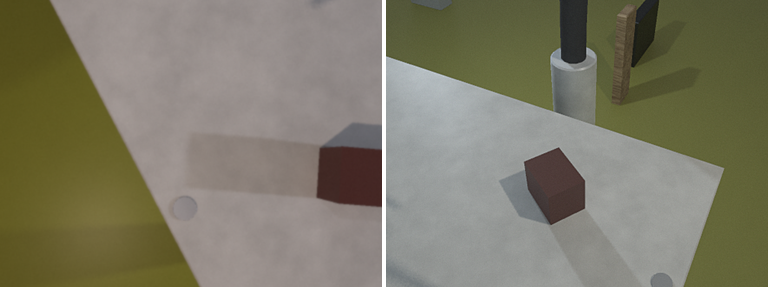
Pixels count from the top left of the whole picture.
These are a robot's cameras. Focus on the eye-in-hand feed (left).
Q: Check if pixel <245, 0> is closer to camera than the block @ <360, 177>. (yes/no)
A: no
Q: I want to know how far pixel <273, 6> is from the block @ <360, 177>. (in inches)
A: 8 inches
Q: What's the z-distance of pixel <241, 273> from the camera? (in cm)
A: 43 centimetres
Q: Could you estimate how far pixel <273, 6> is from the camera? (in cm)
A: 44 centimetres
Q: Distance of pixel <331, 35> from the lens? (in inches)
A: 18 inches
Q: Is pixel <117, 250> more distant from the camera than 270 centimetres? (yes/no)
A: no
